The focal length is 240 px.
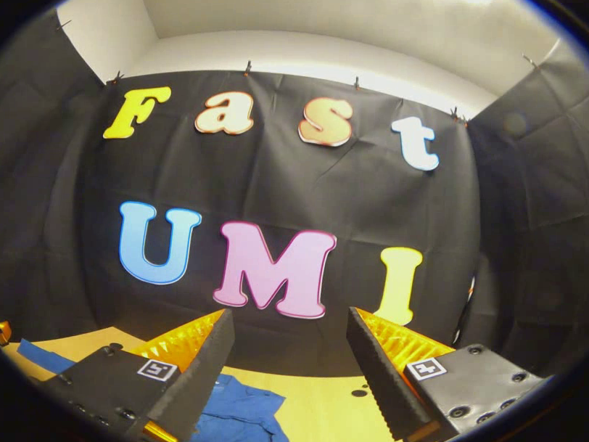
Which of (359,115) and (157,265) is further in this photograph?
(359,115)

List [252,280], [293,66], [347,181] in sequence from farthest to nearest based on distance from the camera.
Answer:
[293,66] > [347,181] > [252,280]

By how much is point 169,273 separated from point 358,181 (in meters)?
0.709

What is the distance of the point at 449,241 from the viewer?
28.31 inches

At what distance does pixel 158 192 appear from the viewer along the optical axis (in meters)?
0.688

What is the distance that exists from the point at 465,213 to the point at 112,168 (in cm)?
143.0

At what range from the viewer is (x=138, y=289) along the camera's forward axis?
0.639 metres

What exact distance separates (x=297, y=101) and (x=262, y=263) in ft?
2.360

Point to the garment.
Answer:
(243,424)

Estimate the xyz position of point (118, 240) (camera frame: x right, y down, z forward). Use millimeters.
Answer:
(-626, 87, 655)

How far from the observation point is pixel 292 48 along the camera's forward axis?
1.023m

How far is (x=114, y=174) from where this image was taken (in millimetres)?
688

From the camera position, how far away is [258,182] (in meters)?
0.713

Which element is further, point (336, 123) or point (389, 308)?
point (336, 123)

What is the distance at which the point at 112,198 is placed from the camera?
26.54 inches

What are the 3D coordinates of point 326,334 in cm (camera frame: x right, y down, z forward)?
(10.4, 40.3, 64.1)

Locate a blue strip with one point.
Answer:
[35, 355]

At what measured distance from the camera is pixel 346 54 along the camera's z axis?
40.99 inches

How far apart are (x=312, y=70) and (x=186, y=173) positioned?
2.861ft
